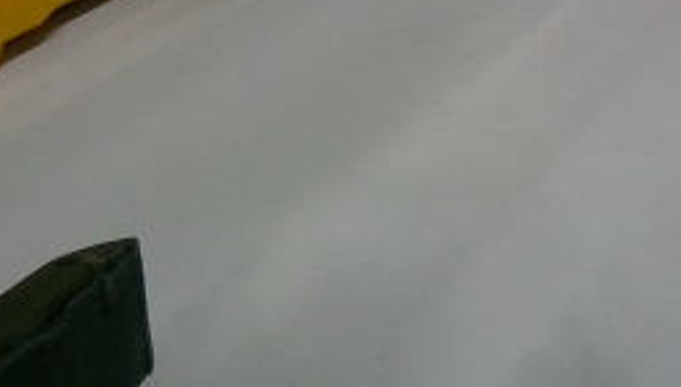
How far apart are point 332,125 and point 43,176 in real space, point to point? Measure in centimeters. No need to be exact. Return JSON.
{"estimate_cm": 9}
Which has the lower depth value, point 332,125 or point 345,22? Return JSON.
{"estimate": "point 332,125"}
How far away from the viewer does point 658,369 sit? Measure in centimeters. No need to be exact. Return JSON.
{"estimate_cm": 14}
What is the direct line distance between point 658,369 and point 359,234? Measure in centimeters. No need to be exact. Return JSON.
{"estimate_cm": 9}
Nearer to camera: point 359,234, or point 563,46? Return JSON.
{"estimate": "point 359,234"}
